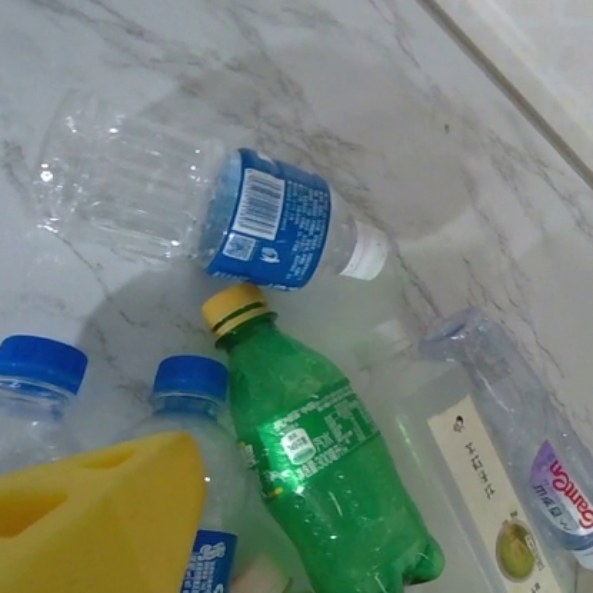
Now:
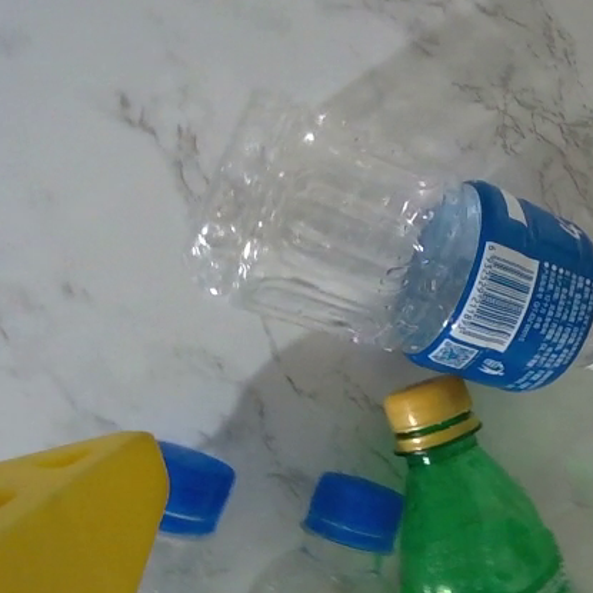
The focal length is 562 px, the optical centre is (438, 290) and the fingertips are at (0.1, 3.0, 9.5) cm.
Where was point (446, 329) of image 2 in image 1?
[230, 226]
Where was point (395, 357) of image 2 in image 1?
[202, 281]
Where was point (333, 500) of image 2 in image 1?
[171, 369]
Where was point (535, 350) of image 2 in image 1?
[294, 237]
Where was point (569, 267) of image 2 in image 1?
[306, 184]
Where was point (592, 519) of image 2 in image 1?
[375, 372]
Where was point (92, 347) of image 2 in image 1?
out of view
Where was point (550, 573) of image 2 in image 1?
[340, 385]
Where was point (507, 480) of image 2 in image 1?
[301, 343]
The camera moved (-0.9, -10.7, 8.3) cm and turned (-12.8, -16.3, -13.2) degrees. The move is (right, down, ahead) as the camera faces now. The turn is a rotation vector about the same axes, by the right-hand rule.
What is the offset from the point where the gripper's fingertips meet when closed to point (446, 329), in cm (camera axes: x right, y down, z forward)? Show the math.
In image 1: (230, 226)
Lens distortion: small
With the camera's turn undone = (230, 226) rotated by (12.8, 16.3, 13.2) degrees = (425, 73)
Disparity in y = 73 − 329 = -256 px
Pixels from centre = 73 − 290 = -217 px
Depth = (focal length × move down − pixels from centre × move ahead) ÷ disparity = (562 × (-10.7) − (-217) × 8.3) ÷ (-256) = (-6013.4 − (-1801.1)) ÷ (-256) = -4212.3 ÷ (-256) = 16.5 cm
Right of the camera = (x − centre x) × depth ÷ focal length = (446 − 438) × 16.5 ÷ 562 = 0.2 cm
Down from the camera = (y − centre y) × depth ÷ focal length = (329 − 290) × 16.5 ÷ 562 = 1.1 cm
Offset = (right, down, depth) − fingertips = (0.2, 1.1, 16.5) − (0.1, 3.0, 9.5) = (0.1, -1.9, 7.0) cm
Between the fingers? no
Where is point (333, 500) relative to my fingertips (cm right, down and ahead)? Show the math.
In image 1: (171, 369)
Lens distortion: small
With the camera's turn undone = (171, 369) rotated by (12.8, 16.3, 13.2) degrees = (351, 201)
Disparity in y = 201 − 500 = -299 px
Pixels from centre = 201 − 290 = -89 px
Depth = (focal length × move down − pixels from centre × move ahead) ÷ disparity = (562 × (-10.7) − (-89) × 8.3) ÷ (-299) = (-6013.4 − (-738.7)) ÷ (-299) = -5274.7 ÷ (-299) = 17.6 cm
Right of the camera = (x − centre x) × depth ÷ focal length = (333 − 438) × 17.6 ÷ 562 = -3.3 cm
Down from the camera = (y − centre y) × depth ÷ focal length = (500 − 290) × 17.6 ÷ 562 = 6.6 cm
Offset = (right, down, depth) − fingertips = (-3.3, 6.6, 17.6) − (0.1, 3.0, 9.5) = (-3.4, 3.6, 8.1) cm
Between the fingers? no
